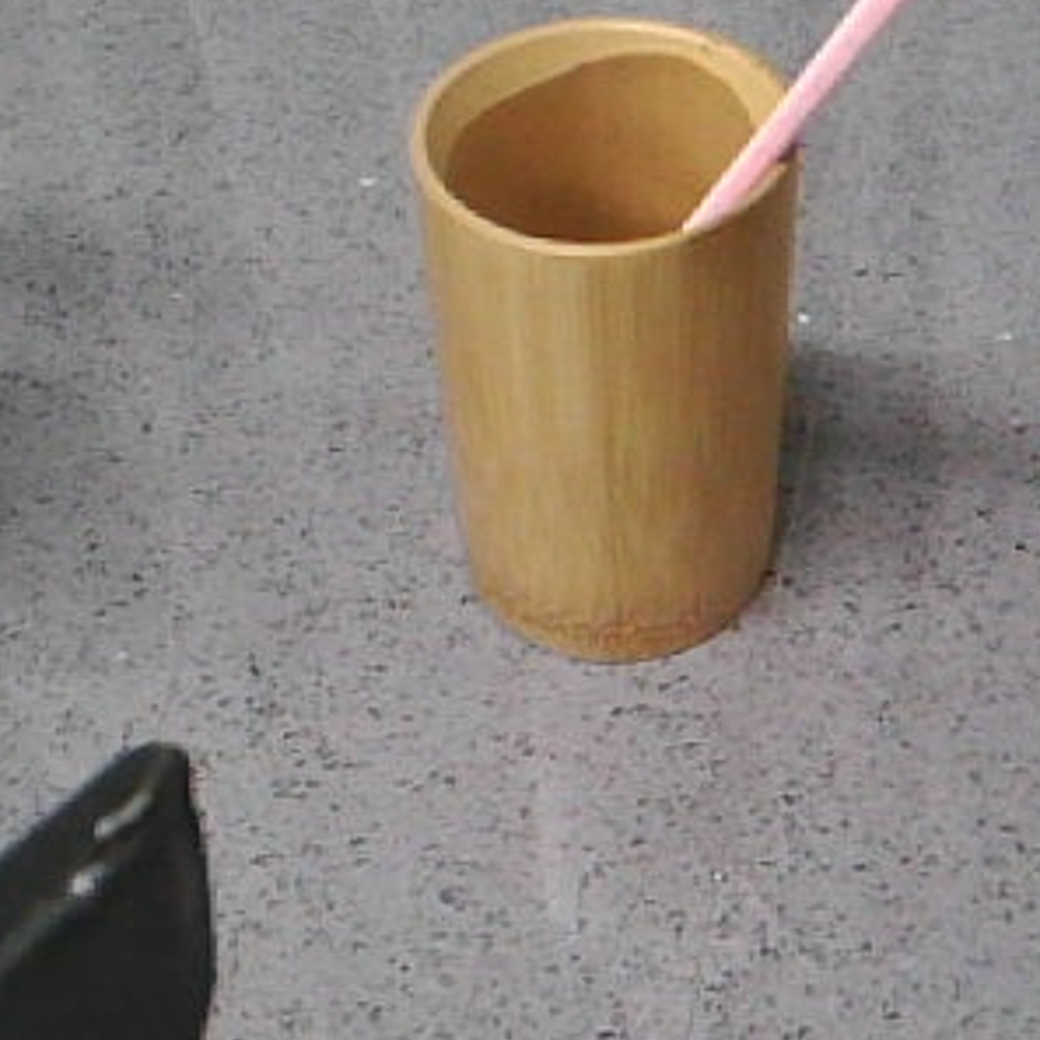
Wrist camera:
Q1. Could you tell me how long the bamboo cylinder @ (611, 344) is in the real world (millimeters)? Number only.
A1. 146

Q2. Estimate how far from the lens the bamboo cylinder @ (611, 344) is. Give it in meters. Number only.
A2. 0.336

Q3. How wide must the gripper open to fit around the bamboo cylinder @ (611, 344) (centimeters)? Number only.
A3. 7.4

